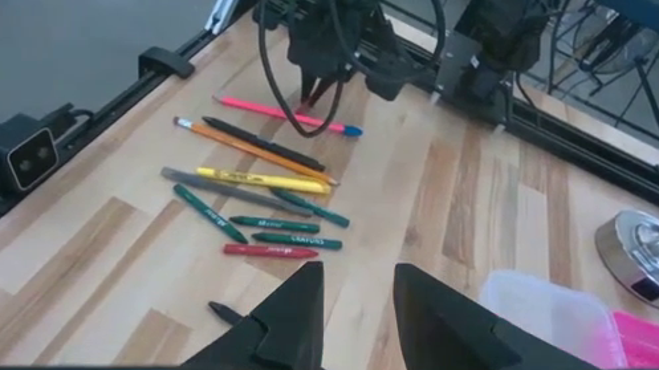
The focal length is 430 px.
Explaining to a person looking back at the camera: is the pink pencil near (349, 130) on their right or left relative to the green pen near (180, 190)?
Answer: left
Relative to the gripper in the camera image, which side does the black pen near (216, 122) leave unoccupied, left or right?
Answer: right
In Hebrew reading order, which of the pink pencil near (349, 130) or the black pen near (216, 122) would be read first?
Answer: the pink pencil
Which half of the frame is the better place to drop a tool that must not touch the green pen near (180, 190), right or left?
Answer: right
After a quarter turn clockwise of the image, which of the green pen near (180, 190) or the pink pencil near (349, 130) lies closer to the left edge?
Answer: the green pen
